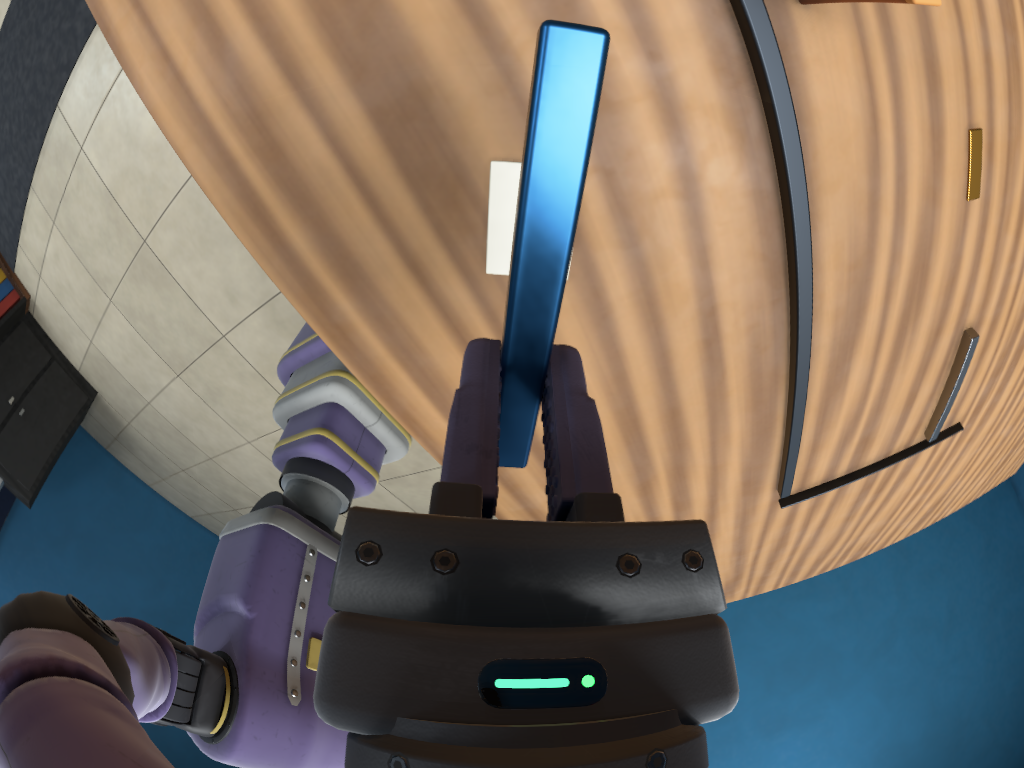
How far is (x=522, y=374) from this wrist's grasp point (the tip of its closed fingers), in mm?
13

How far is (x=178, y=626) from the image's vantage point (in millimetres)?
2159

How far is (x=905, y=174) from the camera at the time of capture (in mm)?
154

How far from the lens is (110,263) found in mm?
1022

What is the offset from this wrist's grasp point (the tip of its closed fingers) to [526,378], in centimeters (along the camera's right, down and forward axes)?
(0.1, 0.6, -1.1)

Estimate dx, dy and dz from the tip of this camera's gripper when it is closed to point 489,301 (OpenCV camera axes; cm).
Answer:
(-1.7, -4.5, 12.5)

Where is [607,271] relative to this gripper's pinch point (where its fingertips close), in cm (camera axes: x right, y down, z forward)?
(5.5, -6.1, 10.6)

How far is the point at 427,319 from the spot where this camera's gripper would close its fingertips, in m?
0.154

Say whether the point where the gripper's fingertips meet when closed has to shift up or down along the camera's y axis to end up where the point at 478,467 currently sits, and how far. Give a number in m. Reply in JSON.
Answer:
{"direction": "down", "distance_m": 0.026}

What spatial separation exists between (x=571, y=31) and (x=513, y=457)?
130 mm

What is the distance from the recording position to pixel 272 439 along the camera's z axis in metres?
1.714

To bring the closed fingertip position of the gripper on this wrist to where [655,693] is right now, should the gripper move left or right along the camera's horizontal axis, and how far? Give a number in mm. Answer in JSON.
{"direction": "right", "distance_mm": 19}

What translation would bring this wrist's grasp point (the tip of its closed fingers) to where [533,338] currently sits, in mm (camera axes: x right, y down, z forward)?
(3, -5, -21)

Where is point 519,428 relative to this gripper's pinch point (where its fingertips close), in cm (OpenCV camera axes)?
(-0.1, 2.2, 0.4)

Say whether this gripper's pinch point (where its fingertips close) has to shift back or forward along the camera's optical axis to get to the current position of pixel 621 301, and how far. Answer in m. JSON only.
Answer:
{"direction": "forward", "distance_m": 0.120}

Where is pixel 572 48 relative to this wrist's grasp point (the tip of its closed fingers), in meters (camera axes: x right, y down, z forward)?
(0.009, -0.057, -0.071)

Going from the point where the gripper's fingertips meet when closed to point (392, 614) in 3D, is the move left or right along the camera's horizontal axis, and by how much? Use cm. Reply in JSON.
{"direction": "left", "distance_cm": 2.2}

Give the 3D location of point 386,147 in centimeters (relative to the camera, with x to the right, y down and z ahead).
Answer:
(-6.8, -12.8, 18.7)
